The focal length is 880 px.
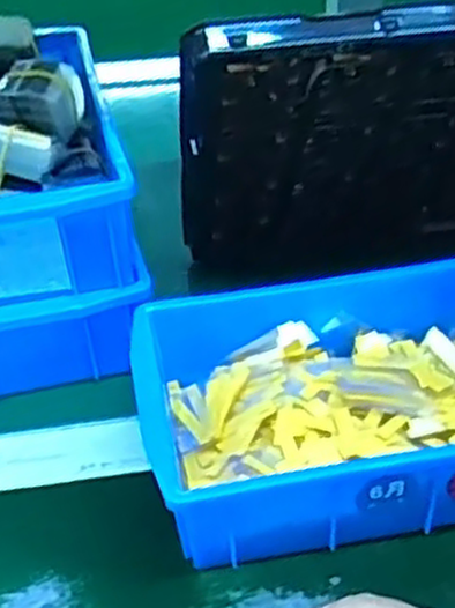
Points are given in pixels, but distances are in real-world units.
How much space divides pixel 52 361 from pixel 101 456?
6.7cm

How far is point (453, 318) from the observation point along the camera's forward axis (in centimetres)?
48.3

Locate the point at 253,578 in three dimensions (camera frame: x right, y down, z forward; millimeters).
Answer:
(12, 128, 396)

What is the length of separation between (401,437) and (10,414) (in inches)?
8.70

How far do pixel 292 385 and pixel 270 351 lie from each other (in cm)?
2.7

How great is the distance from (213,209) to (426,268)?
13.7cm

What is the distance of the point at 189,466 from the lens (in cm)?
43.2

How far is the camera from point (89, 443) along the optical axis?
46.9 cm

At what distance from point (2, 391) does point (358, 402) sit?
200mm

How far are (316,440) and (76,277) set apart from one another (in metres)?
0.15

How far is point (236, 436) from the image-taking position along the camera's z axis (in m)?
0.43

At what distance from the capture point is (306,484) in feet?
1.22

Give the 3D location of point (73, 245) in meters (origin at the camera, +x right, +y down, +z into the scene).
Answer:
(-0.076, -0.027, 0.457)

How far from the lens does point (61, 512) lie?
0.43m

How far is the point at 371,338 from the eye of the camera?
1.587 ft

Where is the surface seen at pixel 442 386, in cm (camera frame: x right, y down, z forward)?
(11.0, 4.2, 44.1)

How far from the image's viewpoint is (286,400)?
1.447 ft

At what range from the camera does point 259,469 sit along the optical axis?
1.356 feet
